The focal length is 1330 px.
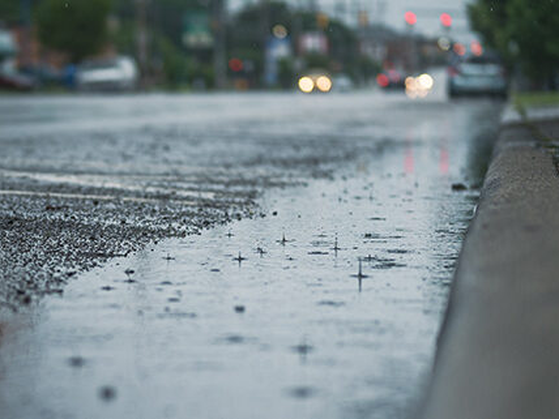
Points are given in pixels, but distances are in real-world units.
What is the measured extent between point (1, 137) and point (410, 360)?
40.8 ft

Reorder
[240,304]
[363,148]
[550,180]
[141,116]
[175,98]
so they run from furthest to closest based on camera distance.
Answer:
[175,98]
[141,116]
[363,148]
[550,180]
[240,304]

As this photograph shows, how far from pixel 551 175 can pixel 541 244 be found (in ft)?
9.70

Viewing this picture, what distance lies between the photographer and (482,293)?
3.54 meters

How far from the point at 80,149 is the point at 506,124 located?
537cm

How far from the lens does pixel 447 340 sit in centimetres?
337

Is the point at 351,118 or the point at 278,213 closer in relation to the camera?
the point at 278,213

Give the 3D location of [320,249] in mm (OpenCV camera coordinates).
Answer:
(184, 181, 5993)

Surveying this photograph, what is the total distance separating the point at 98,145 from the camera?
46.7 feet

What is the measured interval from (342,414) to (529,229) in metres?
1.53

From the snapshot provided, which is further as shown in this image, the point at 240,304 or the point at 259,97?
the point at 259,97

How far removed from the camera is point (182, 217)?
728 centimetres

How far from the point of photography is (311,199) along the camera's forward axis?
8499mm

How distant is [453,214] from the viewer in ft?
24.5

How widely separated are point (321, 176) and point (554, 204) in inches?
205

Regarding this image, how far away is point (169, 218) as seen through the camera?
23.6 ft

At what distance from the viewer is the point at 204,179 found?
32.4 ft

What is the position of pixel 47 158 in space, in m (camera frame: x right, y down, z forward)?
(-2.09, -0.46, 11.97)

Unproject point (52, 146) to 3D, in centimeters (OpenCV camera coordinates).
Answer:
(-237, -65, 1386)

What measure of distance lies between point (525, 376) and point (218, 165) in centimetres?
887

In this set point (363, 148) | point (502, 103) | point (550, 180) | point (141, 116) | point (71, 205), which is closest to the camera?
point (550, 180)

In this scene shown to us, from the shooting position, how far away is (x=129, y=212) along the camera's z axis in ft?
24.6

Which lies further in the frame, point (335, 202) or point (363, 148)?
point (363, 148)
